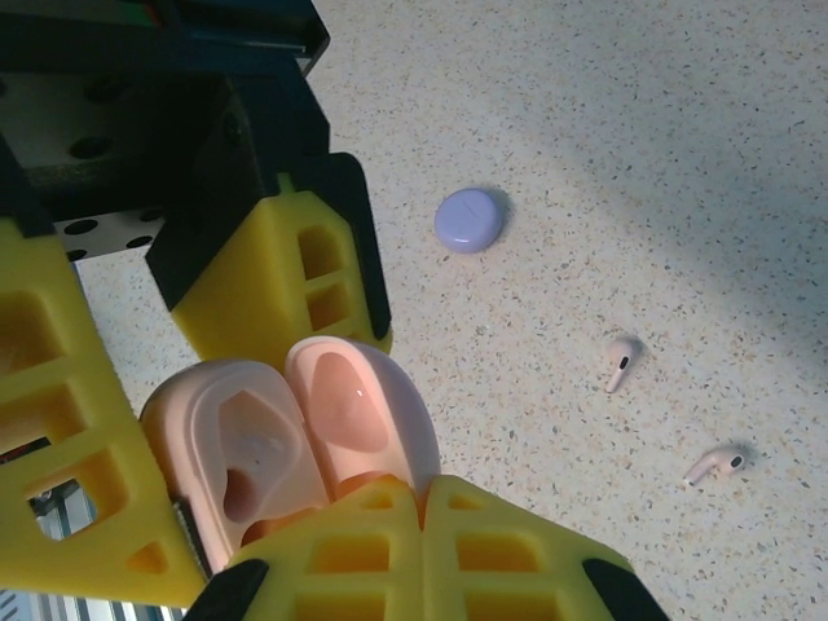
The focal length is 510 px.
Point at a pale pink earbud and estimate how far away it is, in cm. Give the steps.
Position in the image: (726, 458)
Edges: (687, 472), (743, 455)
Span in pixels = sqrt((743 - 687)^2 + (472 - 455)^2) = 59 px
True span ≈ 2.9 cm
Depth = focal length * true span / span in pixels = 510 * 2.9 / 59 = 25.1 cm
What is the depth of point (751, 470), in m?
0.266
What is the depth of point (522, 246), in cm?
35.9
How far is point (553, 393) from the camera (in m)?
0.315
